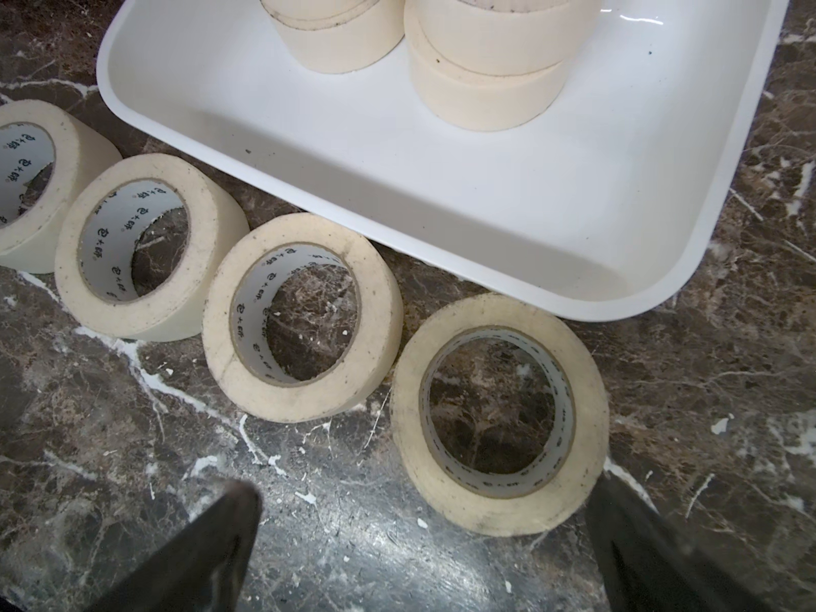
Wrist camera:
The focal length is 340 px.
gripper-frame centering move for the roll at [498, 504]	3 centimetres right / 7 centimetres down
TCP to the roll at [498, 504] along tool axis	5 centimetres
